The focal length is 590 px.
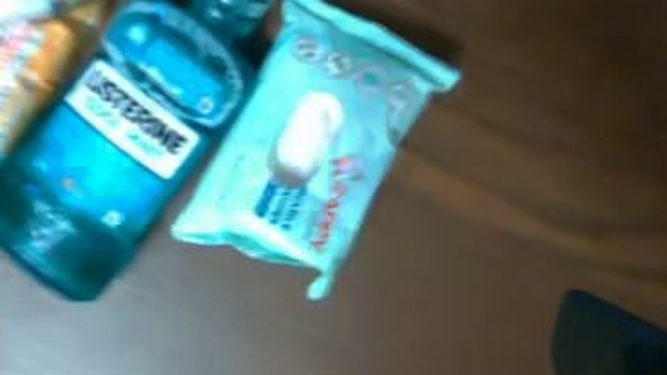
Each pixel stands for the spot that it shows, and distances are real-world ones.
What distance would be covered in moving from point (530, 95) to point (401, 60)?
0.069 meters

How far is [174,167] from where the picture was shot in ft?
0.811

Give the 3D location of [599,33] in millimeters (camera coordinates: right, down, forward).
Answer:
(125, -74, 298)

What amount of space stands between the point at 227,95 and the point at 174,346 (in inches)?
5.02

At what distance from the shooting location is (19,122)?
0.248m

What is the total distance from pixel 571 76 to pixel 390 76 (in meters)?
0.094

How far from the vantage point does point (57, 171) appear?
24.0 cm

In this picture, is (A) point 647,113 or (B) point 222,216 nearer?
(B) point 222,216

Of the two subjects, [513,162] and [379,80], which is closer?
[379,80]

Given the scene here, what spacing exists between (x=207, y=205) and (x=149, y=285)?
0.207ft

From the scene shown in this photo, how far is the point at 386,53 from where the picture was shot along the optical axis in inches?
10.57

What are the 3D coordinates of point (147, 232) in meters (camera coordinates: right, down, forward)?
(-0.091, 0.022, 0.279)

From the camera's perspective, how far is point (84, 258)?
24.6 centimetres

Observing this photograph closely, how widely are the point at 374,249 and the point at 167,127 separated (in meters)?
0.115

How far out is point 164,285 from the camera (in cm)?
28.2

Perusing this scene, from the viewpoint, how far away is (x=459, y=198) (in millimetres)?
295

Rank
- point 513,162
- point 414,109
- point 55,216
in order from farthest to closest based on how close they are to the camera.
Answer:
point 513,162, point 414,109, point 55,216

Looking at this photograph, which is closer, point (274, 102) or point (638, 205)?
point (274, 102)

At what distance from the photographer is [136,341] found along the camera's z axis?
282 millimetres

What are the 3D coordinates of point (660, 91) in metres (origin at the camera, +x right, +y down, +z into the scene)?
(0.153, -0.047, 0.304)

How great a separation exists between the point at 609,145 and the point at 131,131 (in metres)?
0.224

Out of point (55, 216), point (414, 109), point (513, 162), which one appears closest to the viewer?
point (55, 216)

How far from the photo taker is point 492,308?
0.301 metres
